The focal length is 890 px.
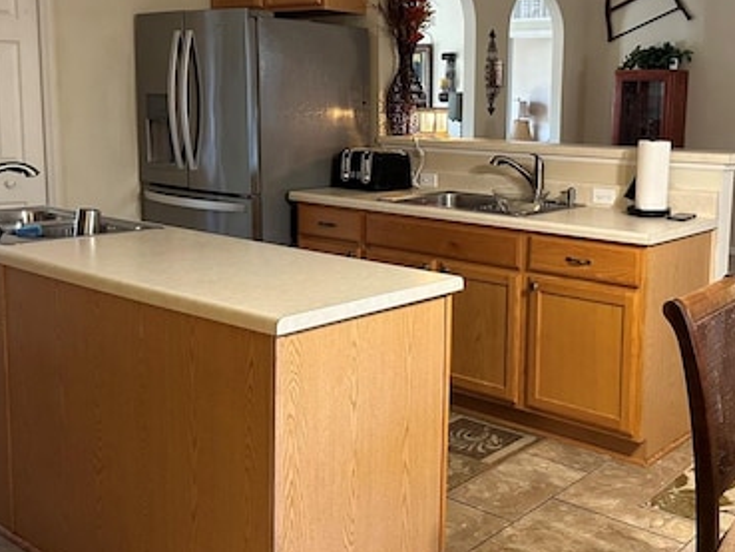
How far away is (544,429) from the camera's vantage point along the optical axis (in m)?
3.39

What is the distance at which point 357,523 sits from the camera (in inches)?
81.3

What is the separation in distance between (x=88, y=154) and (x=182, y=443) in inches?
116

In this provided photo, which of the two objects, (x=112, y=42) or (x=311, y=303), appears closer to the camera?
(x=311, y=303)

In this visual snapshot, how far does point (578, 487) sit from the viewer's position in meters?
2.94

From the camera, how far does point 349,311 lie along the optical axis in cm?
192

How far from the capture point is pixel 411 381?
212cm

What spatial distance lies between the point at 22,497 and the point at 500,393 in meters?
1.67

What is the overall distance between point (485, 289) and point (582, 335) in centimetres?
45

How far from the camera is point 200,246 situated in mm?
2625

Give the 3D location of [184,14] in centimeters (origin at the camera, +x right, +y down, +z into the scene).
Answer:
(-88, -127, 436)

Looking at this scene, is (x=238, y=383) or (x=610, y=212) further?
(x=610, y=212)

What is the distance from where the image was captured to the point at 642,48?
24.2 ft

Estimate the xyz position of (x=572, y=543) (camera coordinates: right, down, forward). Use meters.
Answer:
(0.60, 0.78, 2.57)

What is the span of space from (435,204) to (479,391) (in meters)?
0.93

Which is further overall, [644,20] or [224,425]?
[644,20]

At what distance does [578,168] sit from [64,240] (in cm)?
205

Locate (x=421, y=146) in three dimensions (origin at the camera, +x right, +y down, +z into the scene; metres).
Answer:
(0.27, -0.64, 4.35)

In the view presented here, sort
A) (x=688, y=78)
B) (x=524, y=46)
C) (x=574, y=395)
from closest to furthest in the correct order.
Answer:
1. (x=574, y=395)
2. (x=688, y=78)
3. (x=524, y=46)

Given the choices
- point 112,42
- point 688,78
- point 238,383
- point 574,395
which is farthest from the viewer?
point 688,78

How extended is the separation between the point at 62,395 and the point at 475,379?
5.37 feet

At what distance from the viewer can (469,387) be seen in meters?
3.52

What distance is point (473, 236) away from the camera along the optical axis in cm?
339
